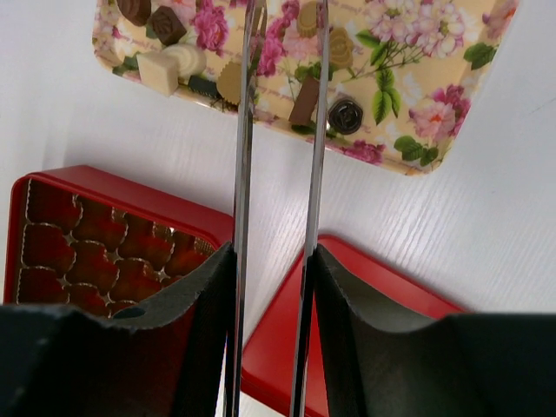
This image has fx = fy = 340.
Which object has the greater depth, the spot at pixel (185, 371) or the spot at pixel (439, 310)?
The spot at pixel (439, 310).
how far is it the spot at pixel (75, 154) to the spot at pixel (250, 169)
About 17.0 cm.
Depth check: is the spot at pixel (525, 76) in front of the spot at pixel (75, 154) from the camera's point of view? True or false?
True.
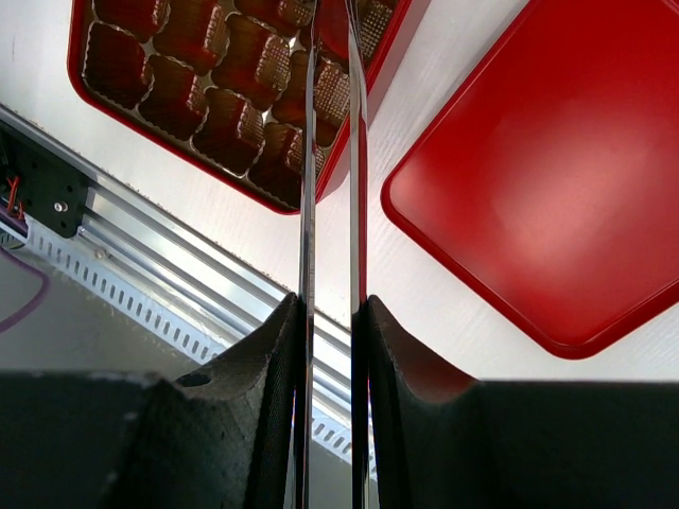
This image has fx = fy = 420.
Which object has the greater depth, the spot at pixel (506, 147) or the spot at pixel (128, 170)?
The spot at pixel (128, 170).
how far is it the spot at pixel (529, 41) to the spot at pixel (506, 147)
About 5.9 cm.
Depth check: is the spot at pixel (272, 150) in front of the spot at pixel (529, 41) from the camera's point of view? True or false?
False.
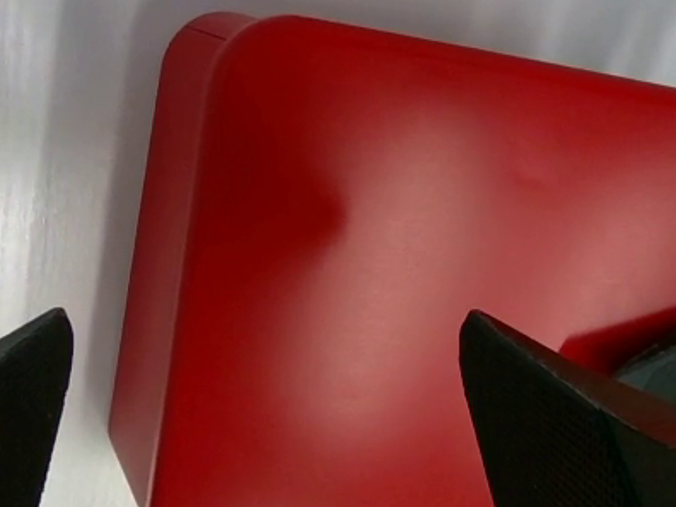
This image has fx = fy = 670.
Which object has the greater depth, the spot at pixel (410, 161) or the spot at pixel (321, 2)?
The spot at pixel (321, 2).
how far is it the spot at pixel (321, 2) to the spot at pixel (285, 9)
About 1.4 cm.
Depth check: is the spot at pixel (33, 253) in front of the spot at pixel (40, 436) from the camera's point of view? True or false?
False.
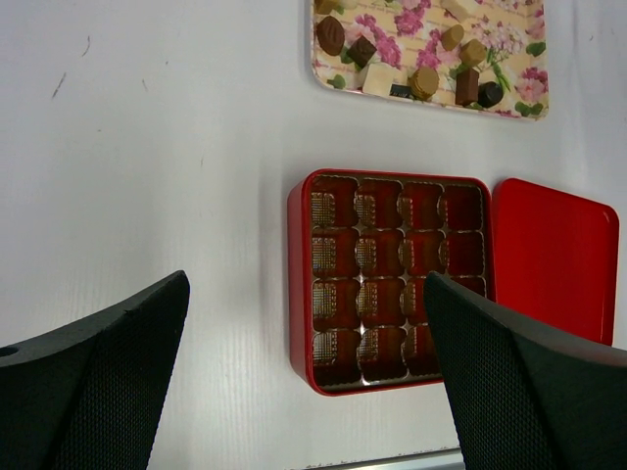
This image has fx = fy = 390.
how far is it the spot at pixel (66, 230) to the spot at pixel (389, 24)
About 36.8 cm.
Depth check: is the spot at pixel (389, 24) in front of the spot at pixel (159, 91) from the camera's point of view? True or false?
False.
